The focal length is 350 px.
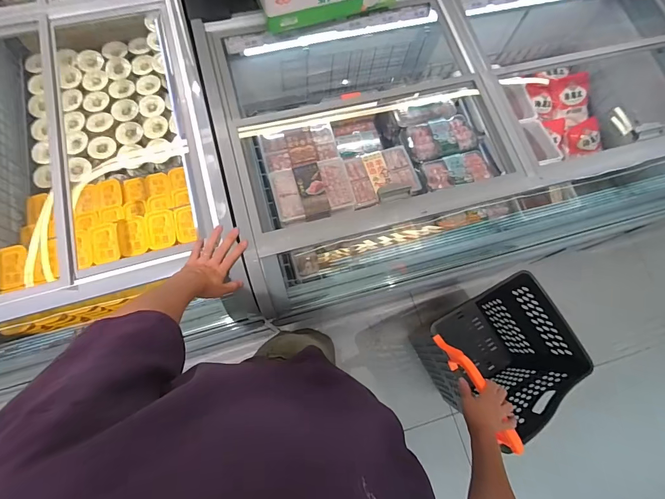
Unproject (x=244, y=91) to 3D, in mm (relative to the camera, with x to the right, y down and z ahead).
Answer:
(-284, -509, 1144)

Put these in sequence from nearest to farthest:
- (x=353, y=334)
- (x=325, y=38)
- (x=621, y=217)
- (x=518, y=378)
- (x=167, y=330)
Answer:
(x=167, y=330) → (x=325, y=38) → (x=621, y=217) → (x=518, y=378) → (x=353, y=334)

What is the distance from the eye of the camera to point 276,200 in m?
1.049

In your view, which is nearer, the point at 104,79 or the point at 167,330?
the point at 167,330

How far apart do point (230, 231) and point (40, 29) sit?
764mm

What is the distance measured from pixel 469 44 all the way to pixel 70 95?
145.5cm

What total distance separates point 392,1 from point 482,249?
81.9 cm

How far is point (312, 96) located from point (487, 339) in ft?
3.941

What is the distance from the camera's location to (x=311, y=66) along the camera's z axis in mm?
1135

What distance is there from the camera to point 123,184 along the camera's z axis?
1.283 m

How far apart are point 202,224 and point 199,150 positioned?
0.599 ft

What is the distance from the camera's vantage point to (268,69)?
110.1 cm

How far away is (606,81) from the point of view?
4.155ft

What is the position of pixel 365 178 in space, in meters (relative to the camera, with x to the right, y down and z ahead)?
(0.107, -0.232, 1.153)

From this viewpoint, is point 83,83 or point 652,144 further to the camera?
point 83,83

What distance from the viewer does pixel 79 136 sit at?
133.7cm

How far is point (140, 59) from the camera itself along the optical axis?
1.448 m

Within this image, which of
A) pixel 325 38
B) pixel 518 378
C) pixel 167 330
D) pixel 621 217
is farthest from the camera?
pixel 518 378

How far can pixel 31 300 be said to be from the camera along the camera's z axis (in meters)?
0.728

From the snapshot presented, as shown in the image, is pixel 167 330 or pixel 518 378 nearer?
pixel 167 330

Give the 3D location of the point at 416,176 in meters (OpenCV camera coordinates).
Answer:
(0.282, -0.245, 1.189)

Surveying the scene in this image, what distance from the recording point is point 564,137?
1307 mm

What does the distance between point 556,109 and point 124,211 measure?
1.597 metres
